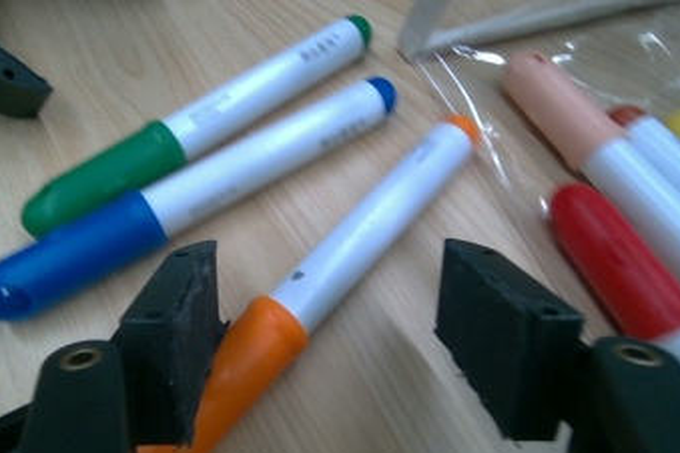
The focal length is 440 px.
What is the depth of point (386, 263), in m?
0.126
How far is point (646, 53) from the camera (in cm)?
17.7
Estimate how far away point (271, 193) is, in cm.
13.6
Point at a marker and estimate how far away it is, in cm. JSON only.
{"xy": [175, 139], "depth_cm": 12.8}
